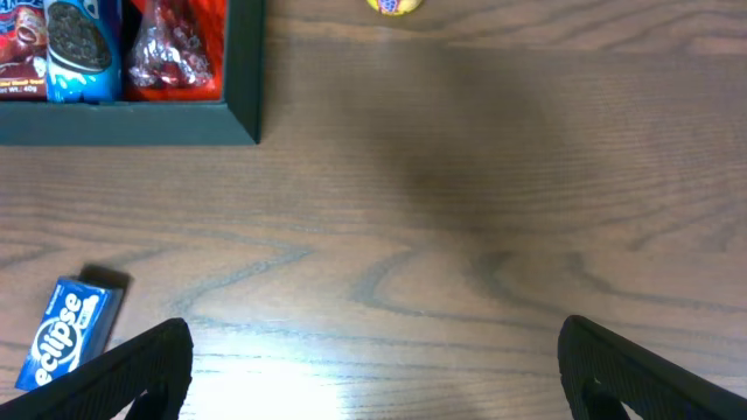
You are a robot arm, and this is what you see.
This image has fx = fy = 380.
Is the blue mint packet located at (x=68, y=343)'s pixel x-coordinate greater than half the image width?
No
Which of the image's two halves, left or right, should you print if you want the red pouch located at (x=175, y=60) in the print?
Left
Which side of the image, left or right, is farther from the blue mint packet located at (x=68, y=343)?
Right
